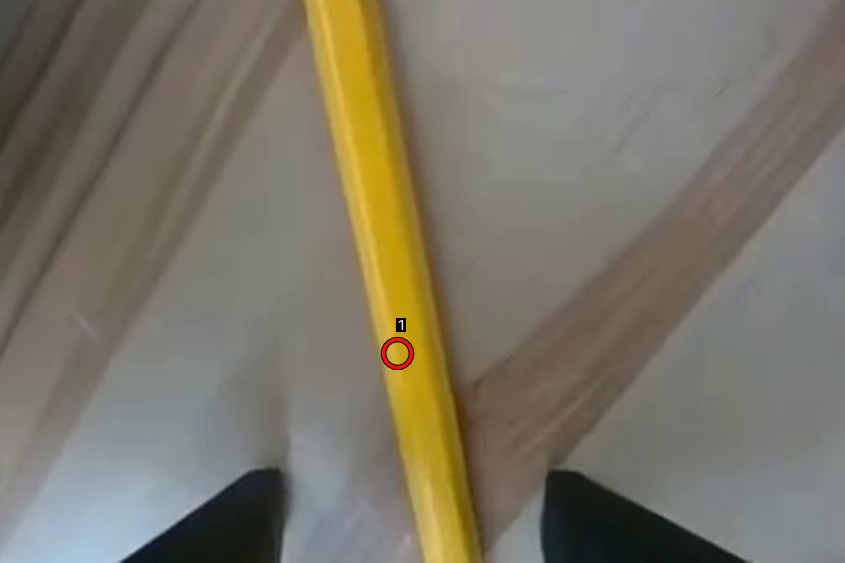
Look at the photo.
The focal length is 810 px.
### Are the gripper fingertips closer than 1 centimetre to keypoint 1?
no

